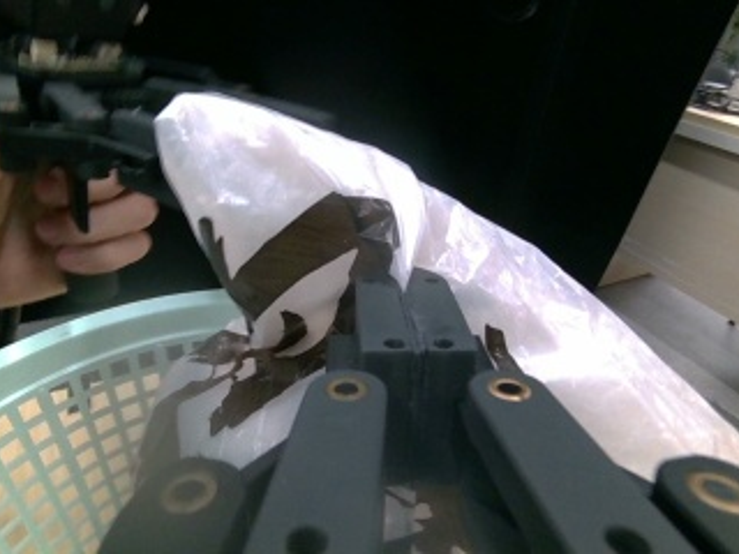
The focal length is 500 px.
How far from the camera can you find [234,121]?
0.126 meters

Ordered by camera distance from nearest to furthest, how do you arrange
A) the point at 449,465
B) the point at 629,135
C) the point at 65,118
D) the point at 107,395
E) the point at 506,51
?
the point at 449,465
the point at 65,118
the point at 107,395
the point at 629,135
the point at 506,51

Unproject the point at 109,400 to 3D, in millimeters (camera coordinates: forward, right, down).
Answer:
(219, -116, 55)

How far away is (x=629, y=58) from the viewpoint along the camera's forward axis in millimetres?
1215

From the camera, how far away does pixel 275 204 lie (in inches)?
4.39

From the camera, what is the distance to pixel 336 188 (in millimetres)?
112

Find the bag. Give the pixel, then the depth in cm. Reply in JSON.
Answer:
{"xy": [326, 231], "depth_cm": 11.3}

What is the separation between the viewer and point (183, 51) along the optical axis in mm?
1053

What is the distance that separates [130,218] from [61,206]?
0.027 meters

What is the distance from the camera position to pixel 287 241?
113 millimetres

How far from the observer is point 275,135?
11.3 cm

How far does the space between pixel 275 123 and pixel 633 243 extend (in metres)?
1.788

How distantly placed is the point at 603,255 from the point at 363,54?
84.2cm

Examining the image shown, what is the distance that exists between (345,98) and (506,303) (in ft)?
4.206

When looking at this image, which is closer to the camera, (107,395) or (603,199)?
(107,395)

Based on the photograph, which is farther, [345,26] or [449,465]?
[345,26]

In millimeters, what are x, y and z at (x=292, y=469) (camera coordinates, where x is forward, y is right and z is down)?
(56, -9, 22)

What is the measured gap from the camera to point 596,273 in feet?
4.705
